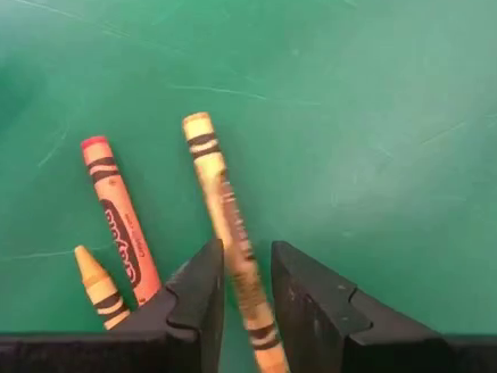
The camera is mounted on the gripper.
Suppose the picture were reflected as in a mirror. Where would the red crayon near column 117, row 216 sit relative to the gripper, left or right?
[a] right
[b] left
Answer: a
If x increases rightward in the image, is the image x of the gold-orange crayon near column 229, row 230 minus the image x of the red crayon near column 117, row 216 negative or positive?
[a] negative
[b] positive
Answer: b
